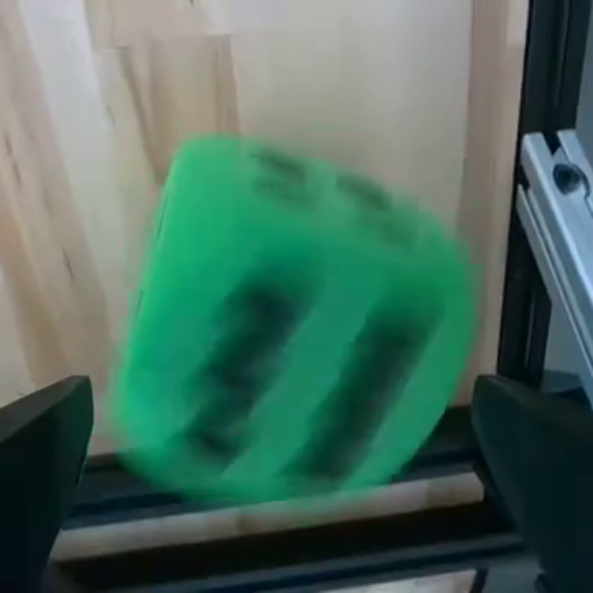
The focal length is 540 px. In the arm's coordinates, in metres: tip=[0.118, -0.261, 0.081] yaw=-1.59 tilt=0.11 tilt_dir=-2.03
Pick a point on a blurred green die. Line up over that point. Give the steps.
Blurred green die: pixel (294, 322)
Spot straight below the gripper: (276, 362)
Error right in the picture ≈ 0.004 m
Error up in the picture ≈ 0.010 m
Picture right, in the arm's axes = (cos(yaw), sin(yaw)) = (cos(-1.59), sin(-1.59)) = (-0.019, -1.000)
Picture up, in the arm's axes = (-sin(yaw), cos(yaw)) = (1.000, -0.019)
Move = error right × picture right + error up × picture up = 0.004 × (-0.019, -1.000) + 0.010 × (1.000, -0.019) = (0.010, -0.004) m
Target = tip + move = (0.118, -0.261) + (0.010, -0.004) = (0.128, -0.265) m
Distance to move = √(0.010² + (-0.004)²) = 0.011 m
Lined up to begin with (within 0.02 m)? 0.011 < 0.02, so yes
